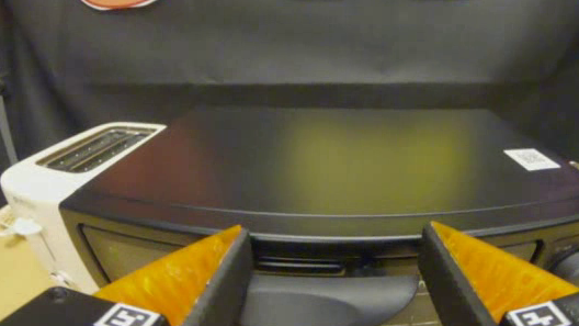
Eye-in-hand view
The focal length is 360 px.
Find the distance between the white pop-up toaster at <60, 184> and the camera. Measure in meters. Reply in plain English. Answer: The distance between the lens and the white pop-up toaster at <60, 184> is 0.258 m.
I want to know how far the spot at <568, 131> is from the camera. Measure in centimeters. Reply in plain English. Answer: Along the camera's viewing axis, the spot at <568, 131> is 54.8 cm out.
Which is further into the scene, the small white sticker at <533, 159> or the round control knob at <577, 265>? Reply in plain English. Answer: Measured from the camera, the farther of the small white sticker at <533, 159> and the round control knob at <577, 265> is the small white sticker.
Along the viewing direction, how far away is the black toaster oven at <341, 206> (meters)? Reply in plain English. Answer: The camera is separated from the black toaster oven at <341, 206> by 0.180 m.
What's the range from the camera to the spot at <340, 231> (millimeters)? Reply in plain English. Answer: Relative to the camera, the spot at <340, 231> sits at a depth of 161 mm.
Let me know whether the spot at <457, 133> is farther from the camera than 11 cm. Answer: Yep
